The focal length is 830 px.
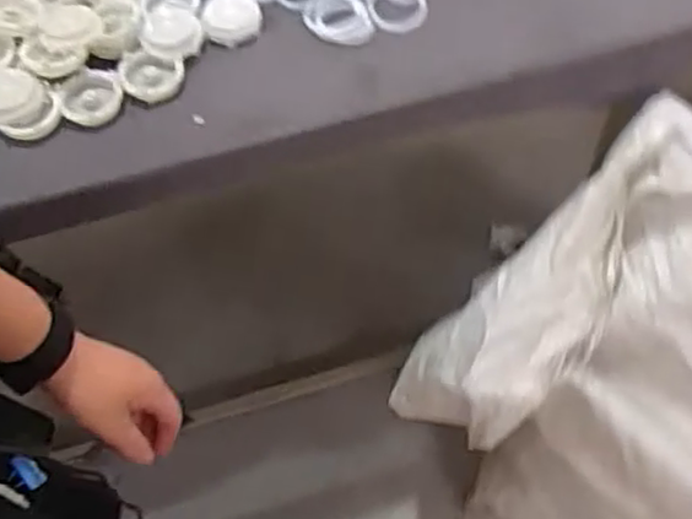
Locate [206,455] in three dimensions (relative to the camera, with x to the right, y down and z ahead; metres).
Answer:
(-0.220, 0.310, 1.320)

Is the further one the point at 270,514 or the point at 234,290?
the point at 234,290

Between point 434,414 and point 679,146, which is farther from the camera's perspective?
point 434,414

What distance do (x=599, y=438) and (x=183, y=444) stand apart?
0.67 metres

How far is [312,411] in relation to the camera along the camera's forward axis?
1.35m

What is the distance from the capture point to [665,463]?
2.900ft

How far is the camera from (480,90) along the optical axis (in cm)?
78.0

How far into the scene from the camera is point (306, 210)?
155.7cm

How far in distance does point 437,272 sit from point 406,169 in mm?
201

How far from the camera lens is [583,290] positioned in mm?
869

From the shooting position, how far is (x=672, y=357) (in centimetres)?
86.2

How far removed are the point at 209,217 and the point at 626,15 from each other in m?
0.88

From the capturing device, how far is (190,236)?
4.977 ft

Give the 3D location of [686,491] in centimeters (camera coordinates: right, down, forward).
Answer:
(36.9, 25.1, 88.8)

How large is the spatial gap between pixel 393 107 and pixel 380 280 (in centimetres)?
80.1

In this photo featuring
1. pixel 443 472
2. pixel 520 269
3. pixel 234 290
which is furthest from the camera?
pixel 234 290

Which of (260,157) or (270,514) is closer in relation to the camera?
(260,157)

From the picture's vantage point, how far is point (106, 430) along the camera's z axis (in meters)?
0.58

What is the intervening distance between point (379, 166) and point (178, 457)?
63.0 cm

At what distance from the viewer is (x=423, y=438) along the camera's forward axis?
1.32 m

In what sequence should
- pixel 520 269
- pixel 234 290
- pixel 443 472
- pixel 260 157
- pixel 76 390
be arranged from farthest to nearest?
pixel 234 290 > pixel 443 472 > pixel 520 269 > pixel 260 157 > pixel 76 390

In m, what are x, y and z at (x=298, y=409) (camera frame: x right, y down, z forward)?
(-0.076, 0.243, 1.353)

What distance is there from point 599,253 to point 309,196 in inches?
30.69
